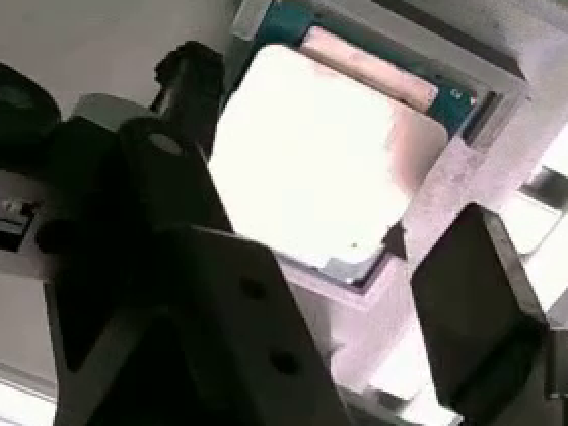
The cpu @ (x=313, y=161) appears at a camera distance of 165 mm.
From the lens, the spot at (x=155, y=203) is about 100 mm away.
Measured from the camera, the spot at (x=422, y=47) is 156 mm away.
From the lens, the spot at (x=309, y=216) is about 172 mm away.
The image puts the spot at (x=39, y=100) at a depth of 109 mm.
